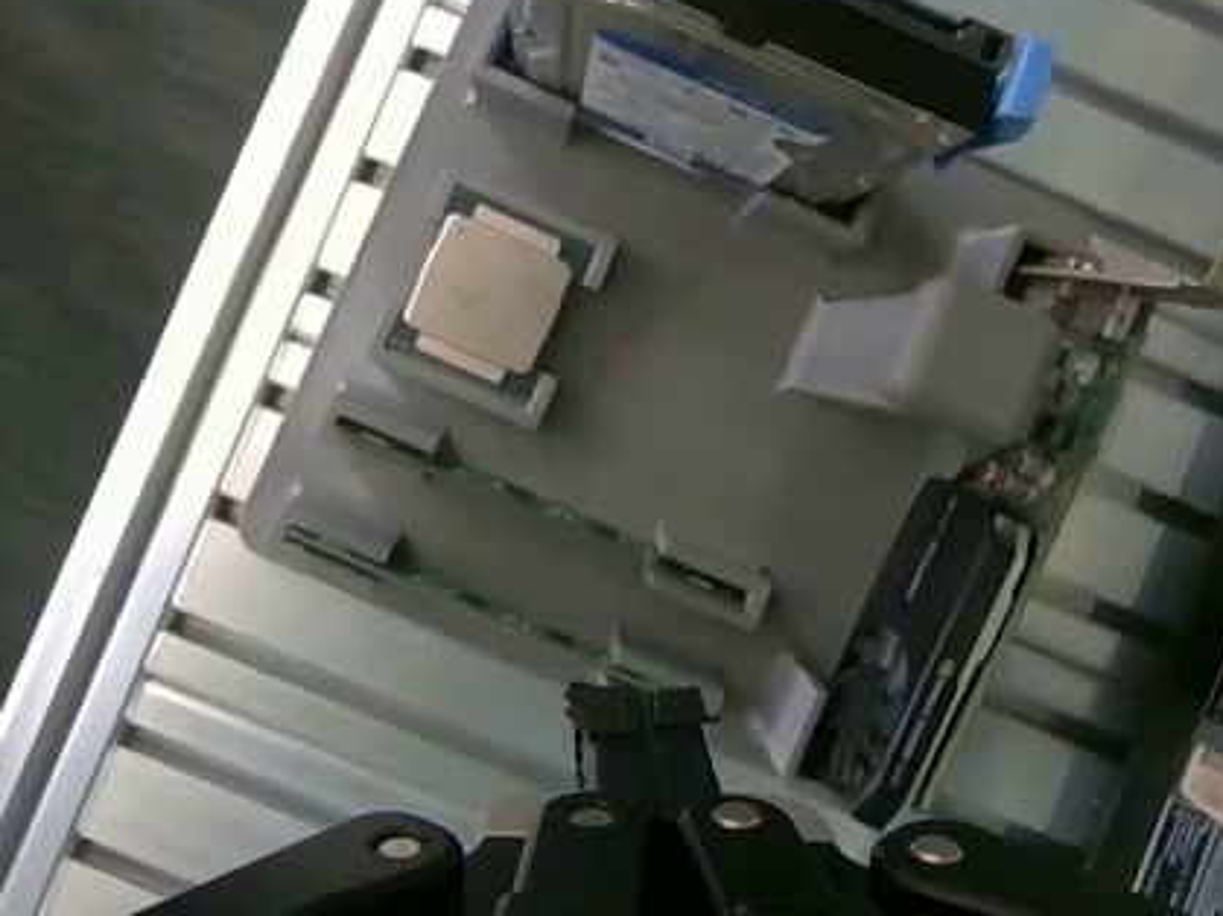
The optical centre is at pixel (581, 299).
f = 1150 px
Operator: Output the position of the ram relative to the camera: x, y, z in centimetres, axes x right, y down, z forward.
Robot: (-1.2, 6.5, 35.9)
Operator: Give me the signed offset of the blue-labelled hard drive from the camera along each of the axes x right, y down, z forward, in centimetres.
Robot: (3.6, -4.7, 25.2)
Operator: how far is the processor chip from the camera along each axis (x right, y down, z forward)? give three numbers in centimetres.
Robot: (-2.5, -0.1, 35.6)
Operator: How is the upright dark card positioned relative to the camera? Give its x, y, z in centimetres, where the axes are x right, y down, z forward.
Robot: (9.5, 8.3, 30.6)
